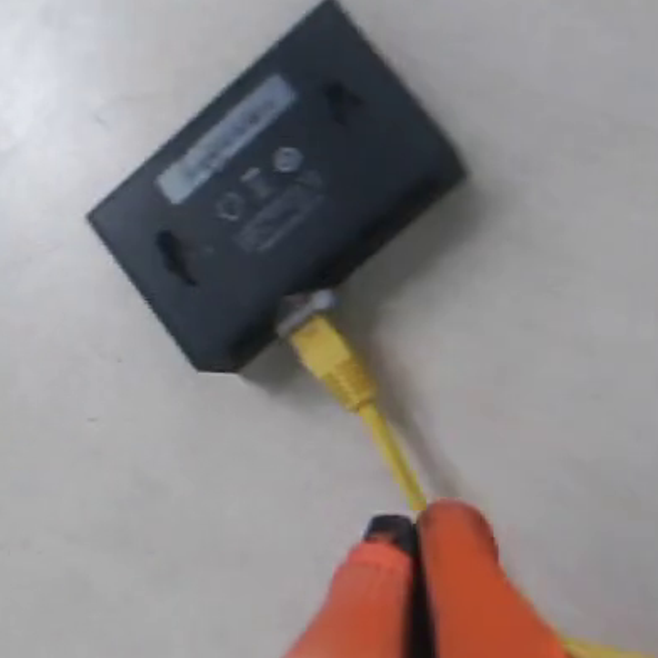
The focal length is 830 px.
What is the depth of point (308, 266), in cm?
20.0
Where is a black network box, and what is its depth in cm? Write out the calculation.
Pixel: (276, 183)
Opposite edges: (146, 302), (402, 82)
Size in the image = √((402 - 146)² + (302 - 82)²) = 338 px
True size ≈ 8.4 cm
Distance = focal length × true size / size in the image = 830 × 8.4 / 338 = 20.6 cm
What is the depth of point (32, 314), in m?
0.243
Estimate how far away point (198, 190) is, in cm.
20.8
